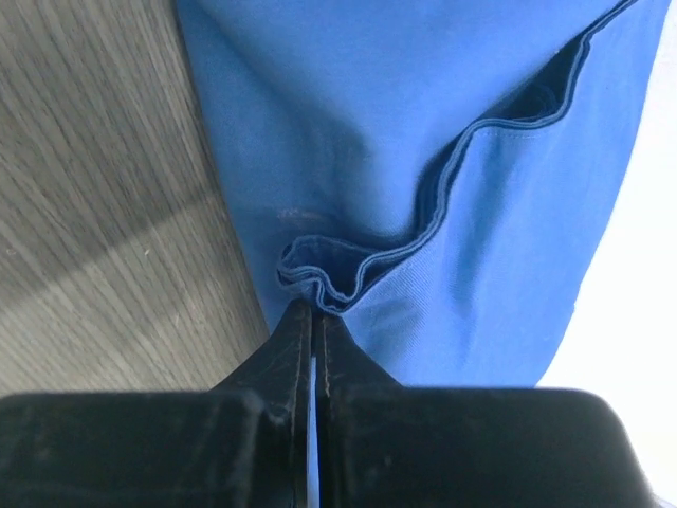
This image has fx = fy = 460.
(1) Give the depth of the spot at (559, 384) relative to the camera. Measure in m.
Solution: Approx. 0.694 m
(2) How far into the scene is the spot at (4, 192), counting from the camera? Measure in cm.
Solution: Approx. 11.8 cm
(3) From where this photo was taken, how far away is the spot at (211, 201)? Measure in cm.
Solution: Approx. 17.1 cm
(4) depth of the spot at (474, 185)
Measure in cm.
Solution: Approx. 18.4 cm
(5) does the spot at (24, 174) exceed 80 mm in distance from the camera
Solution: Yep
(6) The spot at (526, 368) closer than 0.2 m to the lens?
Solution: Nope
